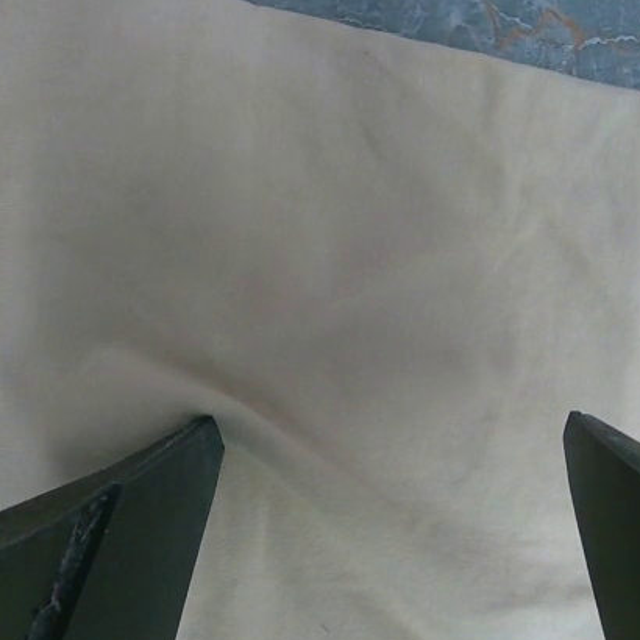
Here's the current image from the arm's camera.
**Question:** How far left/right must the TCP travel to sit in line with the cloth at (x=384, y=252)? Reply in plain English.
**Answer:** Lining my fingers up with the cloth takes a sideways move of 0.1 cm to the left.

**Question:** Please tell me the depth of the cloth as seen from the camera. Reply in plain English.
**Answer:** By my estimate, the cloth is 15.6 cm from the camera.

